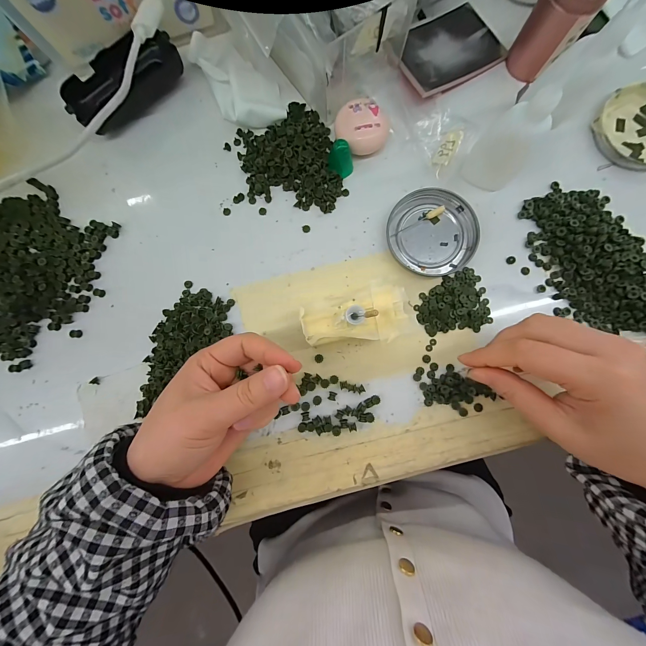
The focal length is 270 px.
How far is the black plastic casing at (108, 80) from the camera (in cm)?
26.3
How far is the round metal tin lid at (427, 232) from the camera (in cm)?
24.7
